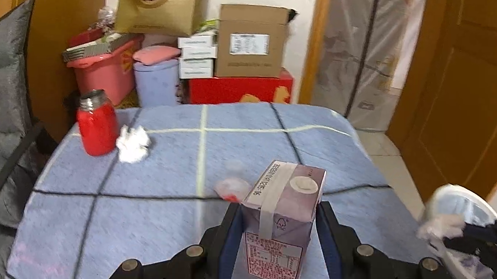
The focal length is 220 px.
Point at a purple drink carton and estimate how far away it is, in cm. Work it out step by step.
Location: (282, 201)
Opposite edges: (243, 211), (311, 229)
Apparent size = sqrt((311 - 243)^2 + (229 - 211)^2) = 70 px
Actual size ≈ 3.5 cm
Depth = focal length * actual size / apparent size = 220 * 3.5 / 70 = 11.0 cm
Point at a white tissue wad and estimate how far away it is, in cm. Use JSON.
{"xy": [134, 142], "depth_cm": 29.8}
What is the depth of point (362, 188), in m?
0.327
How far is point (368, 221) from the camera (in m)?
0.275
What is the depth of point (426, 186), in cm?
105.4
